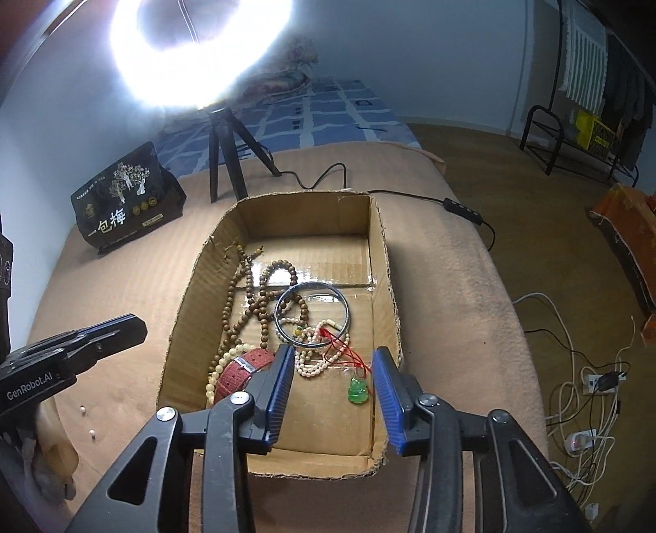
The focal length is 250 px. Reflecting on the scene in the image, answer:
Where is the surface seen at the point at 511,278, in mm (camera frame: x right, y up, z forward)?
(573, 20, 649)

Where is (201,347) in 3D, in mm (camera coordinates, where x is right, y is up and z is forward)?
(-124, -60, 214)

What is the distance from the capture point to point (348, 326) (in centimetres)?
23.9

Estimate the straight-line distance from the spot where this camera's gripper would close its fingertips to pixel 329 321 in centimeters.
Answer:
11.2

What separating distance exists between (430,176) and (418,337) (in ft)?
1.028

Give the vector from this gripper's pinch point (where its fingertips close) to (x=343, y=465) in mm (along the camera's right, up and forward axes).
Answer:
(8, -96, 22)

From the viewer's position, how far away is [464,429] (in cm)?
6.4

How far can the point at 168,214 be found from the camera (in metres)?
0.379

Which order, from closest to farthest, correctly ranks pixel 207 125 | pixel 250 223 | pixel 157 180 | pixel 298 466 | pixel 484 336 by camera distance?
pixel 298 466, pixel 484 336, pixel 250 223, pixel 157 180, pixel 207 125

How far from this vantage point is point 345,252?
291 mm

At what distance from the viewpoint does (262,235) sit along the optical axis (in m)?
0.314

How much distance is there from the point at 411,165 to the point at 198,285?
409 millimetres

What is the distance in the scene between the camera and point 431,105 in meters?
1.268

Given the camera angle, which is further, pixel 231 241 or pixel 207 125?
pixel 207 125

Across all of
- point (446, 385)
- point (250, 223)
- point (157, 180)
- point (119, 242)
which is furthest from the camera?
point (119, 242)

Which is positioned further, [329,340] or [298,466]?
[329,340]

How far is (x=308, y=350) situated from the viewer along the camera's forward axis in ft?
0.748

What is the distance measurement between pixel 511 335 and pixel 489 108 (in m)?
1.886

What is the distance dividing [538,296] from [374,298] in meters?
0.708

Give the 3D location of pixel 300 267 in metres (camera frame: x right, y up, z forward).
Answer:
(-0.033, 0.019, 0.283)

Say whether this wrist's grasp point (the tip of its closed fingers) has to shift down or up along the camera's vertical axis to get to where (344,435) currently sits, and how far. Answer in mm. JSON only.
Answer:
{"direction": "down", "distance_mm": 87}

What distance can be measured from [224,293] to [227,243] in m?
0.059

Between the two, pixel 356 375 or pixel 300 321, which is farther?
pixel 300 321

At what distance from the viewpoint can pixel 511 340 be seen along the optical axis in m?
0.220

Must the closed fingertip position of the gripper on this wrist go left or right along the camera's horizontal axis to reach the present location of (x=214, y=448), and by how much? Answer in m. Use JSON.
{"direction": "left", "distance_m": 0.033}

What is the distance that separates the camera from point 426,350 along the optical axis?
0.223 metres

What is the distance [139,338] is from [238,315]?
13.0 cm
